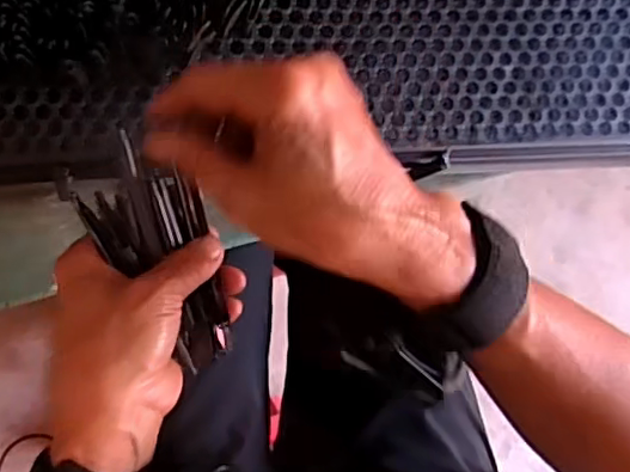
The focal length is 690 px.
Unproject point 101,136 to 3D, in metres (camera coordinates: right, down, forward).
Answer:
(-0.115, -0.053, 0.355)

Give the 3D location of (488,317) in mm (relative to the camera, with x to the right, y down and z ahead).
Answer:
(64, 32, 288)

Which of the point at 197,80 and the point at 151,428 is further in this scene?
the point at 151,428

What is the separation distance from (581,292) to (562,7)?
764 mm

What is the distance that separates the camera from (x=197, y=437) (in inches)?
18.35

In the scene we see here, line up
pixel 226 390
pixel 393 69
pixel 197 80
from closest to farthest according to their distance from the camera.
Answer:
pixel 197 80 → pixel 393 69 → pixel 226 390

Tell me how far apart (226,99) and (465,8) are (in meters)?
0.209

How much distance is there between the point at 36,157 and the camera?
1.106 feet

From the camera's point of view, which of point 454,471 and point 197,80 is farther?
point 454,471

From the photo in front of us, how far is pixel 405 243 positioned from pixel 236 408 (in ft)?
0.834

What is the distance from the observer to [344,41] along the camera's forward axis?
402 millimetres

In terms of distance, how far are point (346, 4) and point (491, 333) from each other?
0.211 metres

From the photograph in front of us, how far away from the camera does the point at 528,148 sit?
424 millimetres

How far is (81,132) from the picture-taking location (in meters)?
0.350

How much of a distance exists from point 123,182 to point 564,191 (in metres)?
0.917

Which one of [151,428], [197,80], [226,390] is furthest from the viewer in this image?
[226,390]

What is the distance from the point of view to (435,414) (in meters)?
0.521

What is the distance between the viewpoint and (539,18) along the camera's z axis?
1.440 feet

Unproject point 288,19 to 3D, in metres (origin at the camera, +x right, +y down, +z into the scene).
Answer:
(-0.018, -0.121, 0.394)

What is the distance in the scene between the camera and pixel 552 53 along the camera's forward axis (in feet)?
1.445

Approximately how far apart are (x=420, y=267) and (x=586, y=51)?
0.765 ft

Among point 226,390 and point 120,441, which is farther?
point 226,390

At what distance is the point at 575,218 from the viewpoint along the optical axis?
1156 millimetres
